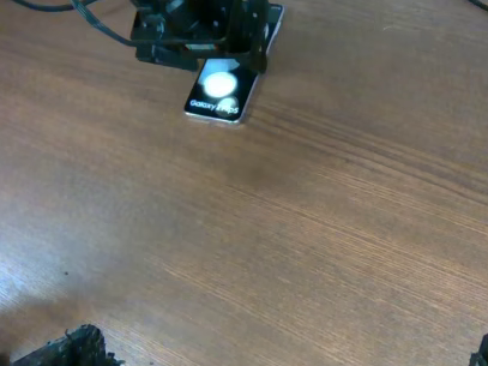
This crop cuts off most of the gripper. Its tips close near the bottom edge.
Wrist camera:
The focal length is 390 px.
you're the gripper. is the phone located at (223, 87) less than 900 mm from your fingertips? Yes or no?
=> Yes
